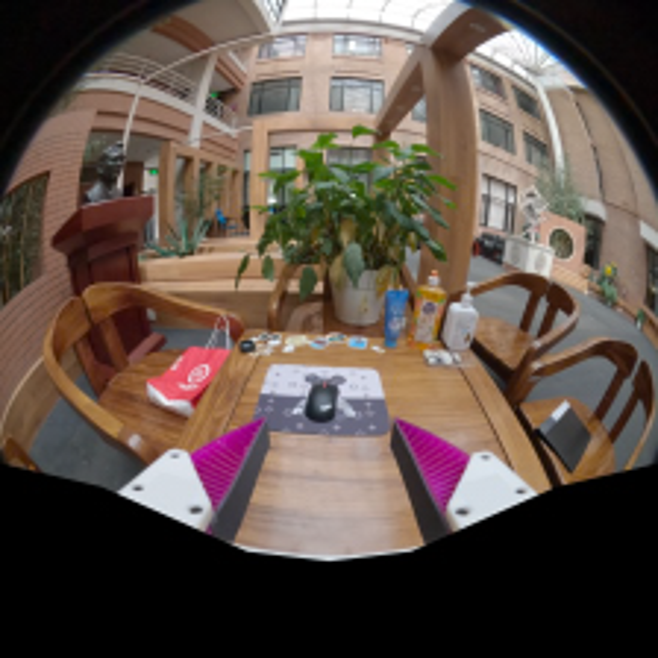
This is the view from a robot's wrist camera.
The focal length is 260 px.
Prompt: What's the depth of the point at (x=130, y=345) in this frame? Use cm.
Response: 136.5

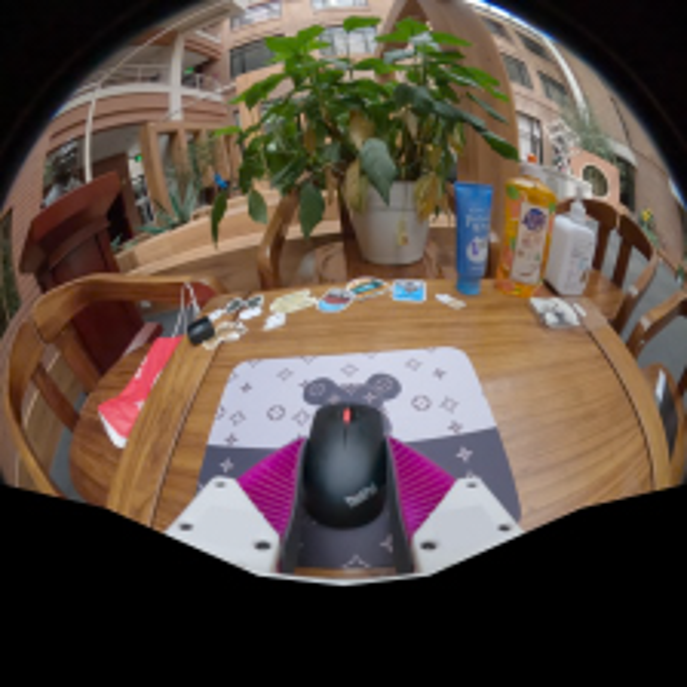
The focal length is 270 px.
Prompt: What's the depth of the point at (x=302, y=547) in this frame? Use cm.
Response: 14.1

